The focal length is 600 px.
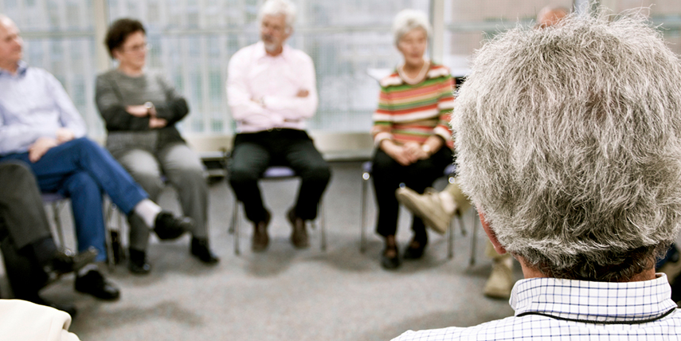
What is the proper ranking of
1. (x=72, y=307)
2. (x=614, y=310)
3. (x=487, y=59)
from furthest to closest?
(x=72, y=307)
(x=487, y=59)
(x=614, y=310)

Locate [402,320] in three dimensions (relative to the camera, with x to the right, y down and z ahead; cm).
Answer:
(26, 63, 253)

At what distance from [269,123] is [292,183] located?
4.07 ft

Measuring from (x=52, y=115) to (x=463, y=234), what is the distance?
2.41 meters

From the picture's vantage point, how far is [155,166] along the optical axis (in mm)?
3103

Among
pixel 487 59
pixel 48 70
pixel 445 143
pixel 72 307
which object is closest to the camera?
pixel 487 59

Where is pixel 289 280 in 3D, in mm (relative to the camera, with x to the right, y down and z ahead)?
(-250, 535, 2926)

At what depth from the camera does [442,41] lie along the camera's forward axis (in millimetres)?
4881

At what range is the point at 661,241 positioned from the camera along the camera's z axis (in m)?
0.76

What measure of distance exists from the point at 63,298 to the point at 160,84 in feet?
4.45

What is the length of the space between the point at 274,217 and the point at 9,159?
1.64m

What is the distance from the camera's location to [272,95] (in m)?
3.58

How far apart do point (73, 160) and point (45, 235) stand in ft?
1.68

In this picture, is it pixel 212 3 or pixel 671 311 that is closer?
pixel 671 311

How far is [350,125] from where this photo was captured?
4965mm

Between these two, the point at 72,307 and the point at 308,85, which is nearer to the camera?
the point at 72,307

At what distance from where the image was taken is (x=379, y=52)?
4.86 metres

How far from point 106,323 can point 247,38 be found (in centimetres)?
277

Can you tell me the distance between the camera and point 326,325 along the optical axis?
2463 millimetres

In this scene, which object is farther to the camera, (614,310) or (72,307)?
(72,307)

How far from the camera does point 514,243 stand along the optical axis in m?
0.77

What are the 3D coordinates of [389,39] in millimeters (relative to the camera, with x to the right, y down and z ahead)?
(381, -1040, 4839)

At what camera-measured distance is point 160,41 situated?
4540 mm
